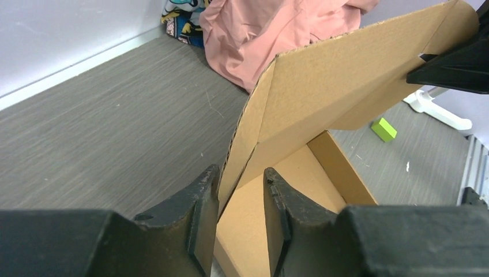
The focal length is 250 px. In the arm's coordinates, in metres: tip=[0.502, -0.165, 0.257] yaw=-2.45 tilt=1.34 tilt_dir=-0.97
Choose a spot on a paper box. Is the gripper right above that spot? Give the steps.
Paper box: pixel (331, 83)
Spot straight below the gripper: (240, 169)
Gap right in the picture ≈ 0.054 m
Gap up in the picture ≈ 0.058 m
Picture right, in the arm's axes = (cos(yaw), sin(yaw)) = (cos(-2.45), sin(-2.45)) = (-0.770, -0.638)
Picture up, in the arm's axes = (-sin(yaw), cos(yaw)) = (0.638, -0.770)
Move = gap right × picture right + gap up × picture up = 0.054 × (-0.770, -0.638) + 0.058 × (0.638, -0.770) = (-0.005, -0.079) m
New position = tip + move = (0.502, -0.165) + (-0.005, -0.079) = (0.497, -0.244) m
Length of the move = √((-0.005)² + (-0.079)²) = 0.079 m
Lined up (within 0.02 m)? 0.079 ≥ 0.02, so no
